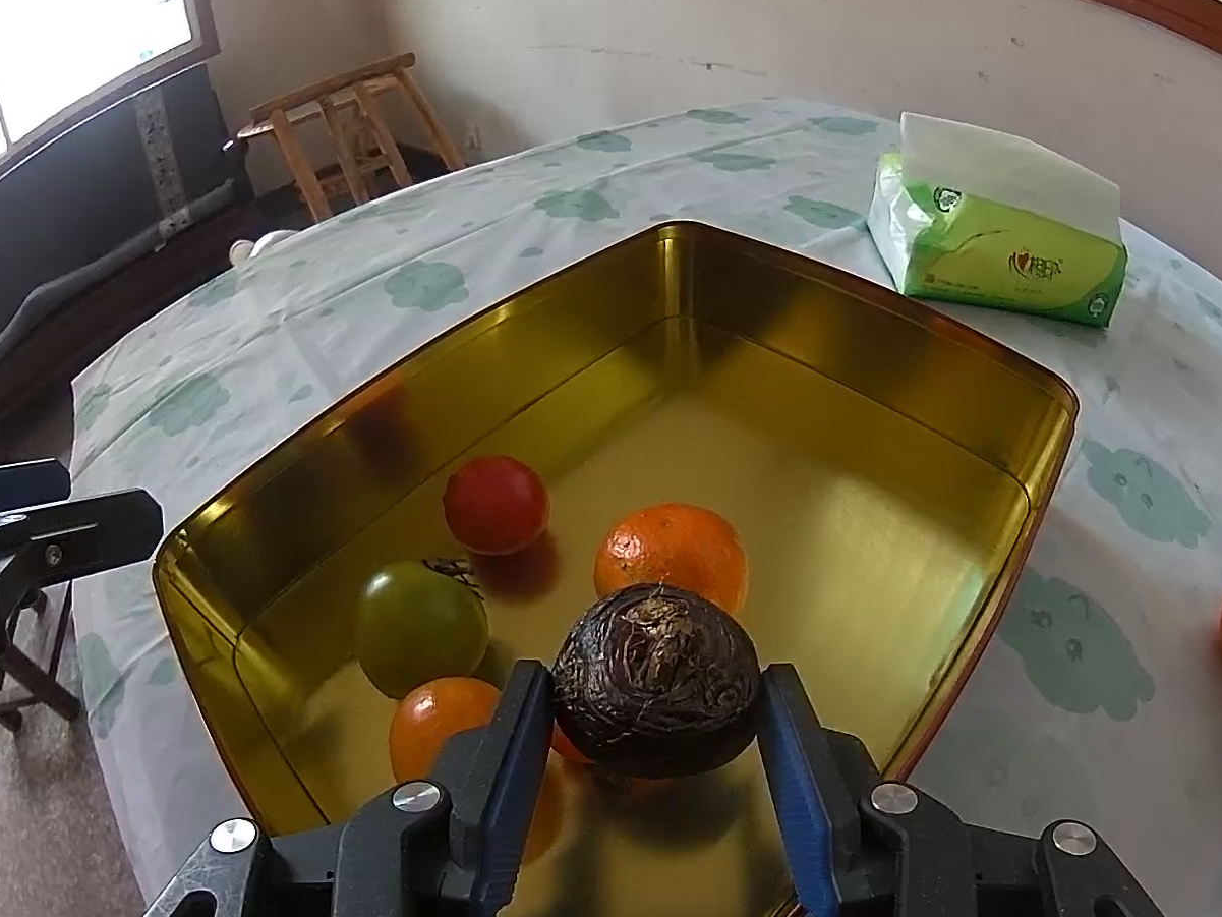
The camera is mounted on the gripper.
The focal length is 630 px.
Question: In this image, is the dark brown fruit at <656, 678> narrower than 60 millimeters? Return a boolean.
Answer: True

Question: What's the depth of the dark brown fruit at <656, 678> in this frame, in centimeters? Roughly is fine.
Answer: 10 centimeters

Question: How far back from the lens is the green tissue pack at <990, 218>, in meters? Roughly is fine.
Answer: 0.25 meters

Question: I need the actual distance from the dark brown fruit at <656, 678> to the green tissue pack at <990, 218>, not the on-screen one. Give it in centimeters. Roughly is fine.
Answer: 28 centimeters

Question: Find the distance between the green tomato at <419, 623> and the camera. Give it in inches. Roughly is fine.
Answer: 6 inches

